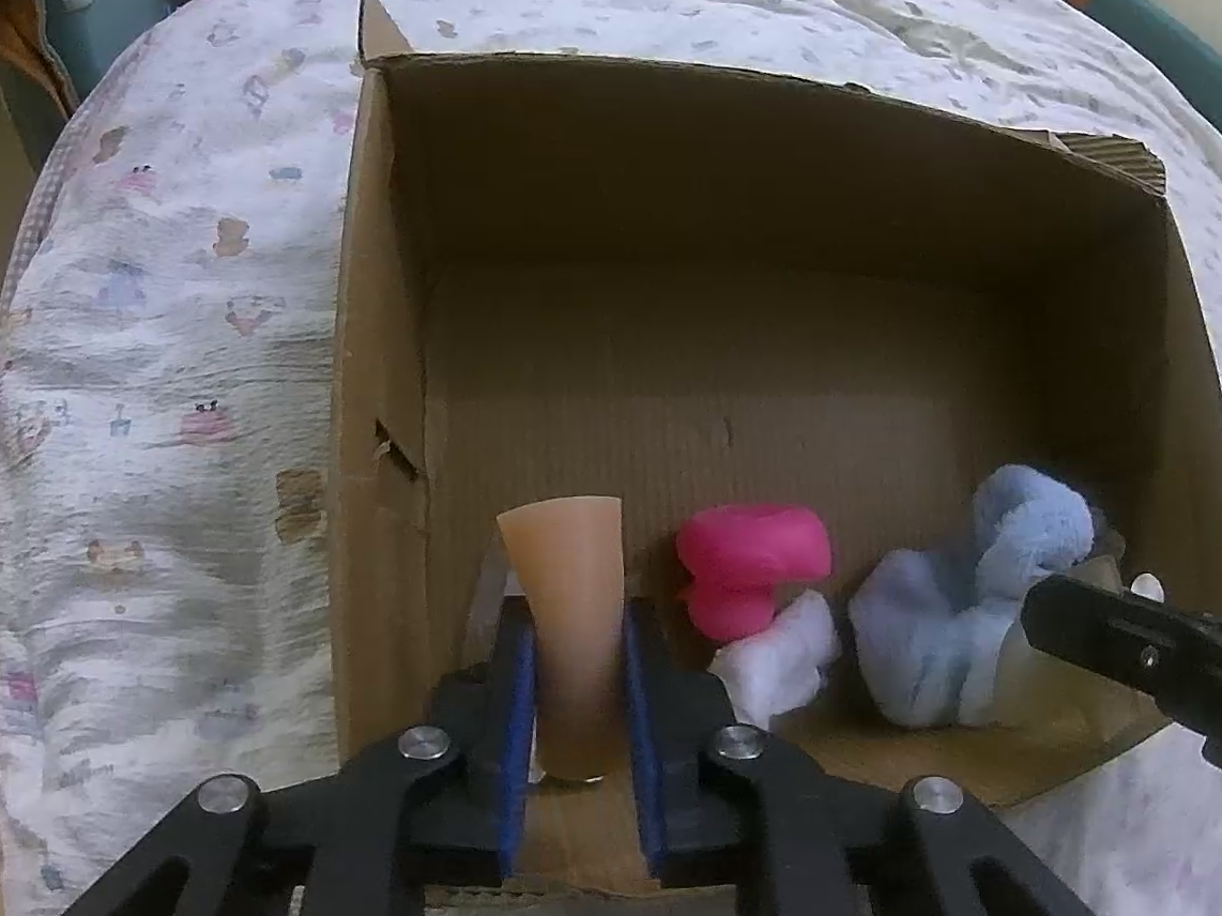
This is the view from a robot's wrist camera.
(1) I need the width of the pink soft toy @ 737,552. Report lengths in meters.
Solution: 0.042 m
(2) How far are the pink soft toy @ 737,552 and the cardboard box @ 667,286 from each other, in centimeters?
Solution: 10.6 cm
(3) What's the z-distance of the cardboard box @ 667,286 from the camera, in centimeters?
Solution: 23.9 cm
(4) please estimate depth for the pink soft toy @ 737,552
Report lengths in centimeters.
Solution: 18.3 cm
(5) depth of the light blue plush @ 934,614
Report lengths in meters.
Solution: 0.184 m
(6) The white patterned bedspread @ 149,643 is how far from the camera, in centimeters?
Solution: 19.0 cm
